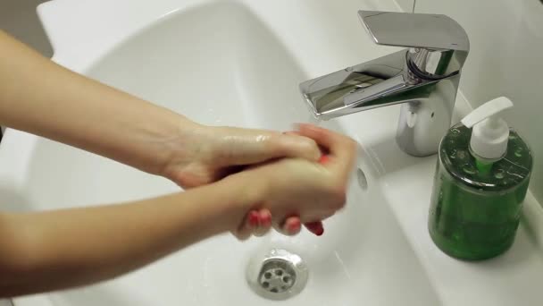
How far is the white pump nozzle @ (488, 129) to the point at (387, 184)?
(A) 73 mm (B) 327 mm (C) 693 mm (D) 154 mm
(D) 154 mm
How far does the faucet spout @ (398, 80) sit from the point at (280, 147)?
(A) 121 mm (B) 86 mm (C) 61 mm
(A) 121 mm
Say the depth of the green soap bottle.
(A) 544 mm (B) 352 mm (C) 841 mm
(C) 841 mm
